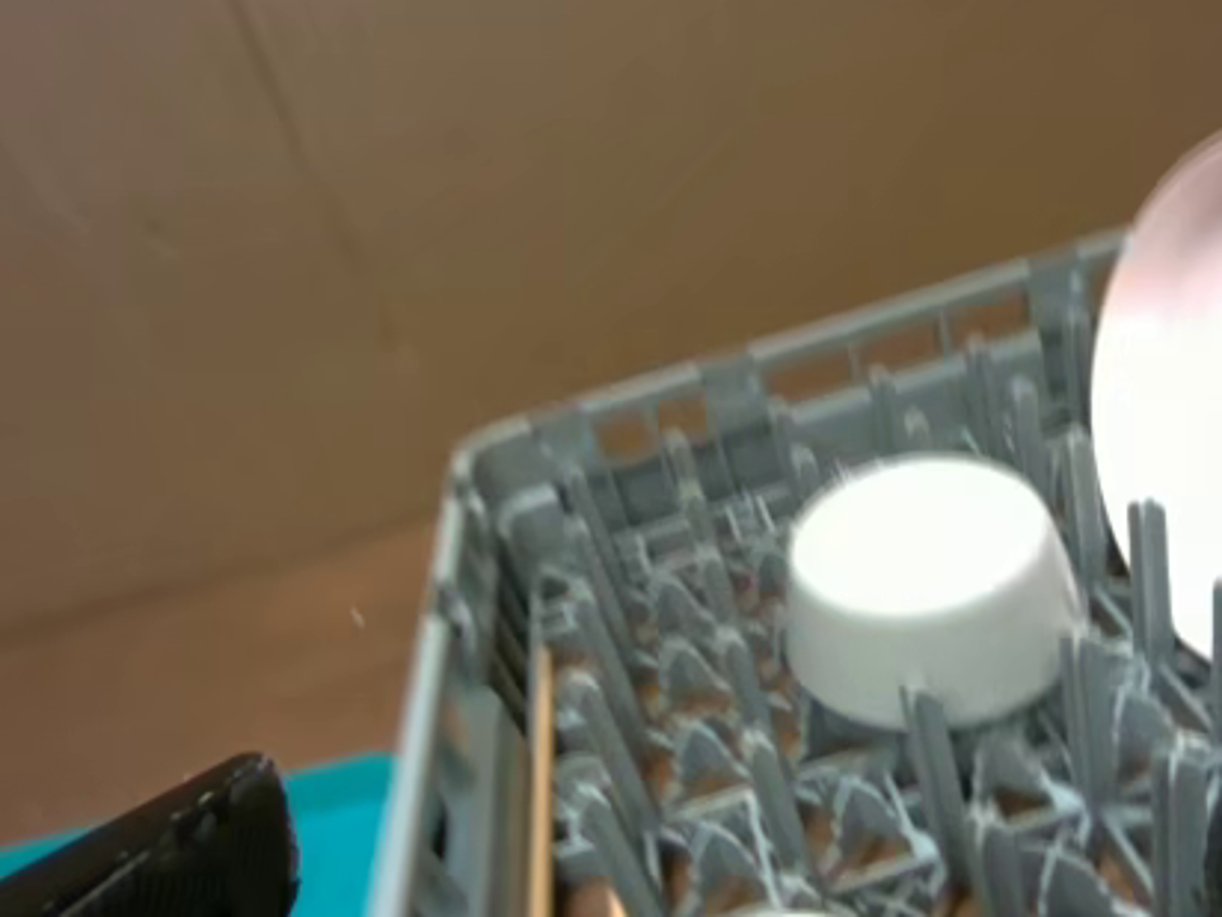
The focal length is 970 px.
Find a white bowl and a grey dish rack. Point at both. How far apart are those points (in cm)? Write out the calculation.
White bowl: pixel (935, 597), depth: about 32.1 cm
Grey dish rack: pixel (995, 841), depth: about 24.7 cm
Offset in the image plane: about 5.2 cm
Depth offset = 32.1 - 24.7 = 7.4 cm
Straight-line distance = sqrt(offset in the image plane^2 + depth offset^2) = sqrt(5.2^2 + 7.4^2) = 9.0 cm
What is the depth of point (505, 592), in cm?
48.7
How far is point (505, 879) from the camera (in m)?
0.345
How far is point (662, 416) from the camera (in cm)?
52.6
